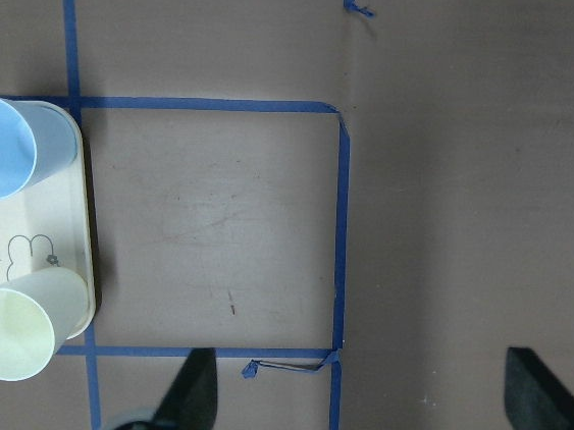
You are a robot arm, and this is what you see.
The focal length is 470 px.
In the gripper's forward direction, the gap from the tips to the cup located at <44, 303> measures 20 cm.
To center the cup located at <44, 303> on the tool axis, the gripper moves 24 cm left and 6 cm down.
